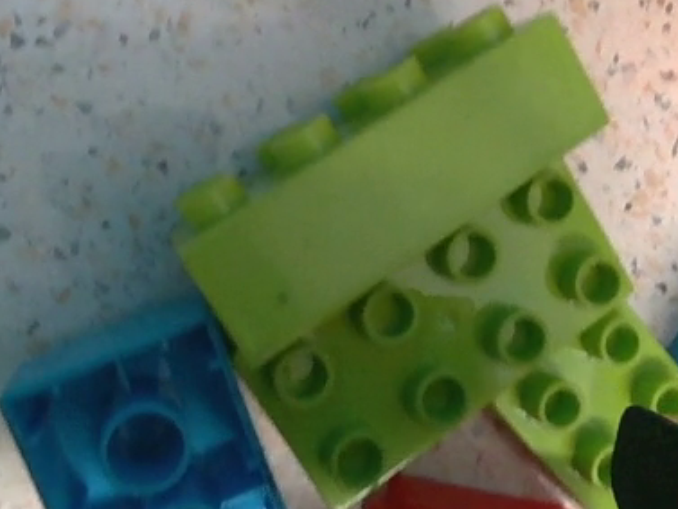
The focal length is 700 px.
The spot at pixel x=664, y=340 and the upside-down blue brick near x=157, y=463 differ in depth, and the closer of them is the upside-down blue brick near x=157, y=463.
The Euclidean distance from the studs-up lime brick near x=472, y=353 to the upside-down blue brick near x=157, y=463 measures 2.0 inches.
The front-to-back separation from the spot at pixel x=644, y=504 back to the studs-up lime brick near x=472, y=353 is 0.9 inches.
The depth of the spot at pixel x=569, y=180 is 4.5 inches.
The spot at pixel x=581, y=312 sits 4.8 inches from the camera.
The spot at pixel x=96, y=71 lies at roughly 4.5 inches from the camera.
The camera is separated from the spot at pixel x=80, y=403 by 4.1 inches.
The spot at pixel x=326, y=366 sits 4.2 inches from the camera.
